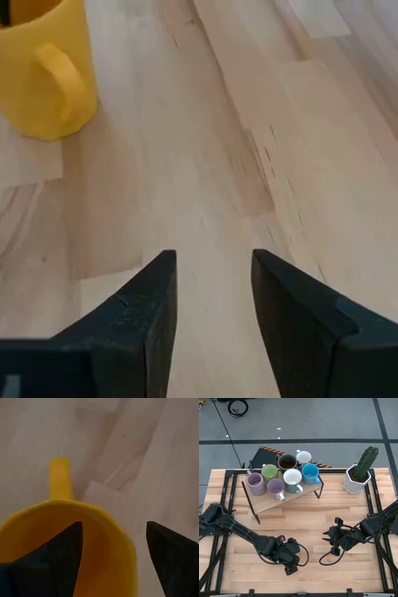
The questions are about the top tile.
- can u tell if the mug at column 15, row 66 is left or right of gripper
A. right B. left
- B.
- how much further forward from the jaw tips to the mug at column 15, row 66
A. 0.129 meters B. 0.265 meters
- A.
